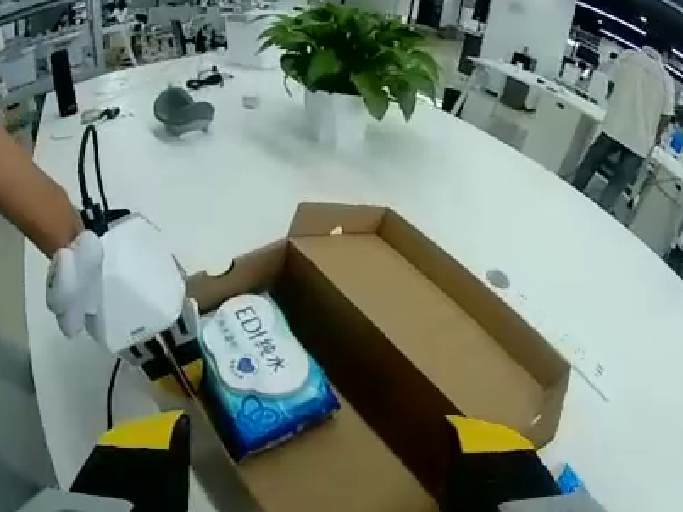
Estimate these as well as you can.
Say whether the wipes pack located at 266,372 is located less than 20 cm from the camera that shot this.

no

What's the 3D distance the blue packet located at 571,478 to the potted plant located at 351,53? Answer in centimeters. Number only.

69.9

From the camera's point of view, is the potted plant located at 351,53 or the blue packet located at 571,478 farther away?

potted plant

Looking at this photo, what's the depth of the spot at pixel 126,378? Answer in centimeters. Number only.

29.4

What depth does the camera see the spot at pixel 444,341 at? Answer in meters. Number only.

0.315

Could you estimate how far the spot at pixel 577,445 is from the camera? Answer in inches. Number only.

12.1

